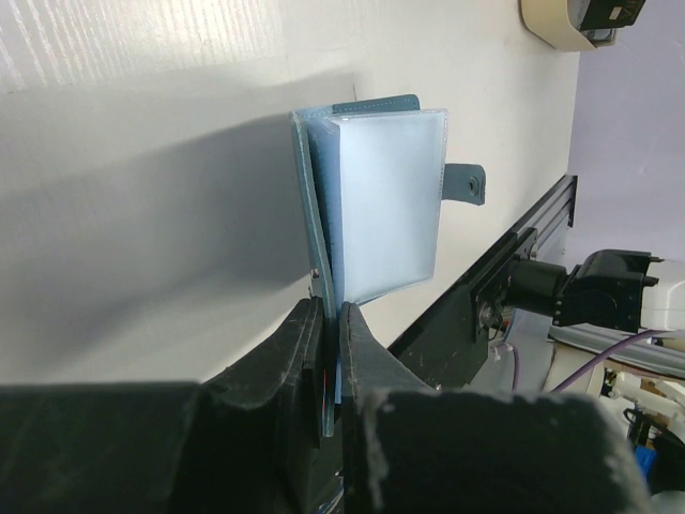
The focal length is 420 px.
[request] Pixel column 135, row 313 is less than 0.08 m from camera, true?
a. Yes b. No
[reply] b
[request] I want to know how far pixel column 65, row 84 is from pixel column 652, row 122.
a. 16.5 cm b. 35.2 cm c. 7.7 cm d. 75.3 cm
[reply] d
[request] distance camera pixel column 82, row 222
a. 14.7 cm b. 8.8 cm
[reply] a
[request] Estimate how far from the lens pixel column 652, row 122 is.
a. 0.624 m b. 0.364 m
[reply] a
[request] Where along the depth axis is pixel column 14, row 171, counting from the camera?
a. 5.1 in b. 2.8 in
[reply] a
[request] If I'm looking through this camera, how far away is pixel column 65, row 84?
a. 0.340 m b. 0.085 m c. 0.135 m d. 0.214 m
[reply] c
